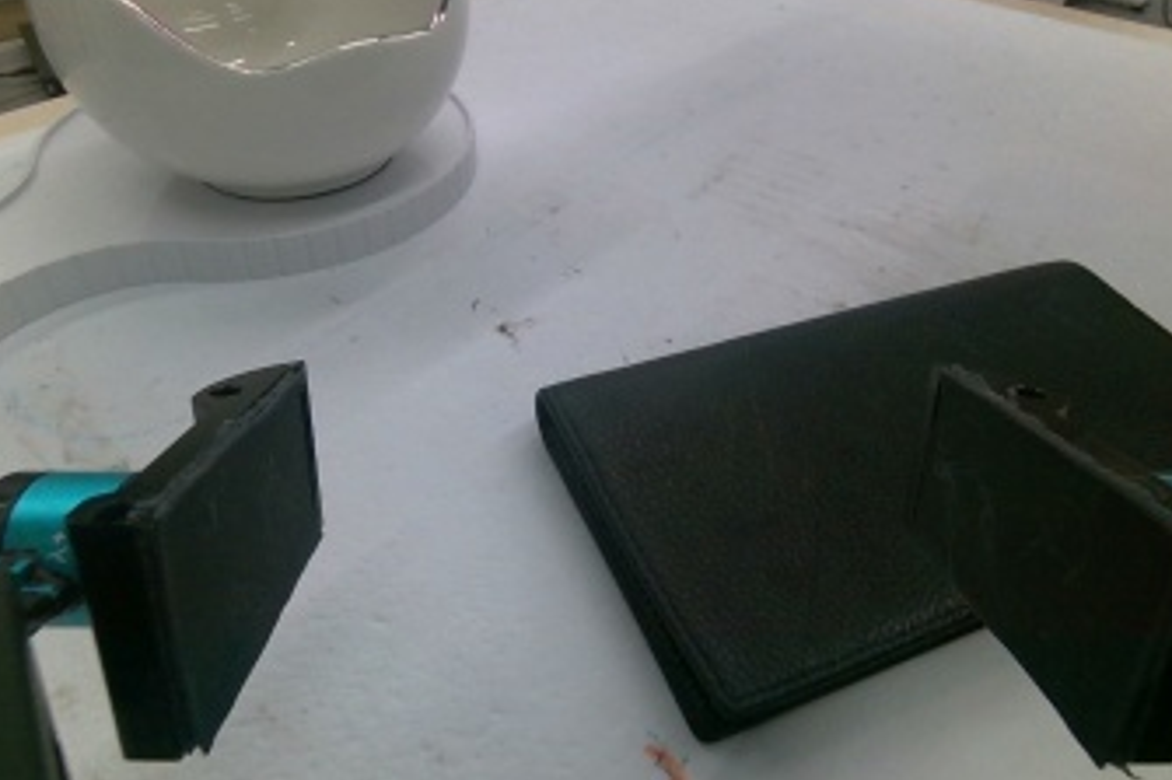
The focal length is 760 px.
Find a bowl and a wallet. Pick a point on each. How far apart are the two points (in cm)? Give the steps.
Bowl: at (264, 78), depth ≈ 21.5 cm
Wallet: at (732, 449), depth ≈ 18.7 cm
Offset across the image ≈ 16.3 cm
Depth offset = 21.5 - 18.7 = 2.8 cm
Distance = √(offset across the image² + depth offset²) = √(16.3² + 2.8²) = 16.5 cm
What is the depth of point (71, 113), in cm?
31.5
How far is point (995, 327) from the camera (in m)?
0.23
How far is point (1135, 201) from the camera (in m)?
0.32
